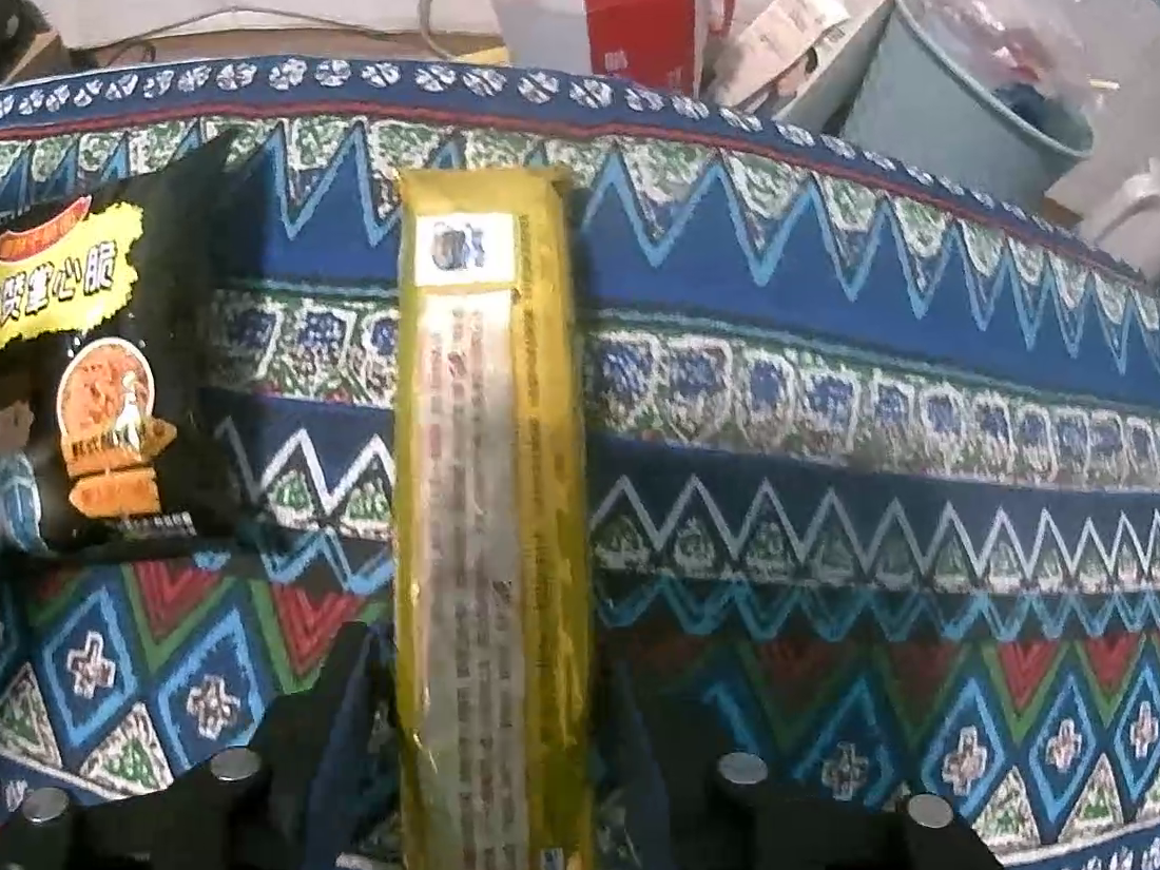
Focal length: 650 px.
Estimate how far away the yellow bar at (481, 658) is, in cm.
11.0
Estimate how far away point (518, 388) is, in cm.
11.6
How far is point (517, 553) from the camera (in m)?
0.11
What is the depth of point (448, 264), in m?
0.12
